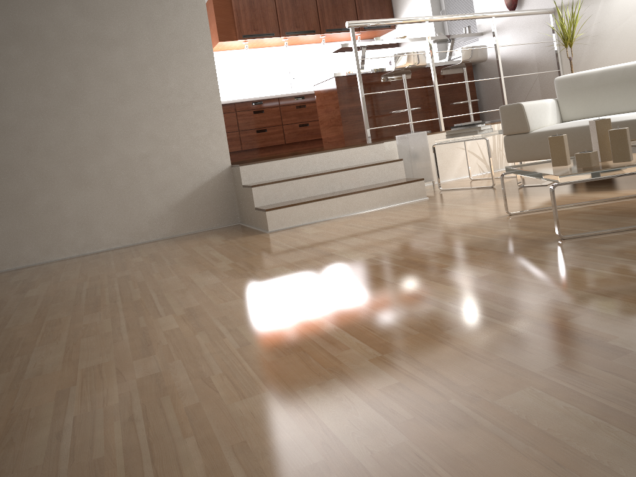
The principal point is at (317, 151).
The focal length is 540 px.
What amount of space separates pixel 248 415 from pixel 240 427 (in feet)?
0.15

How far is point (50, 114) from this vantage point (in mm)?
3706

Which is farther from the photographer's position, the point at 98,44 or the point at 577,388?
the point at 98,44

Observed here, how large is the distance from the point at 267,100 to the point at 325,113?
136cm

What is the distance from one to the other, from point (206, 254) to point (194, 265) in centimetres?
27

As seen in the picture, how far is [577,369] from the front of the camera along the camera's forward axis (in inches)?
42.2

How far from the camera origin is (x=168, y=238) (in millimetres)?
3930

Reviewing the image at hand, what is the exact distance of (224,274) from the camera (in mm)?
2446

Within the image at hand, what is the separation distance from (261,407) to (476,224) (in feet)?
5.98

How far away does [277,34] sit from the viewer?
24.6ft

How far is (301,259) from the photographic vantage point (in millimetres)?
2497

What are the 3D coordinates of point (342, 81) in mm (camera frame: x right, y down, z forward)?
(269, -765, 5957)

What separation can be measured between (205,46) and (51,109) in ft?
3.84

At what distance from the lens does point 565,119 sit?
156 inches

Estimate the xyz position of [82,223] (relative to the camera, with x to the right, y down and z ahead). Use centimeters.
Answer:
(-162, 50, 375)

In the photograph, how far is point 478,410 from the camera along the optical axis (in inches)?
38.4

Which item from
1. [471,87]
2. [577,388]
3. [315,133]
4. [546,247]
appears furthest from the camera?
[315,133]

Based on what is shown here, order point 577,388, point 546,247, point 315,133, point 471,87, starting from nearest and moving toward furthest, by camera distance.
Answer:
point 577,388
point 546,247
point 471,87
point 315,133

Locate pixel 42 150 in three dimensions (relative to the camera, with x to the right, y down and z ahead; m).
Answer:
(-1.86, -0.01, 3.68)

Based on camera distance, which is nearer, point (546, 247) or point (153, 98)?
point (546, 247)

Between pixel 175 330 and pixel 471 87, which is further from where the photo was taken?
pixel 471 87

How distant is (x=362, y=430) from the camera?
971 millimetres

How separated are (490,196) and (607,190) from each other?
2.31ft
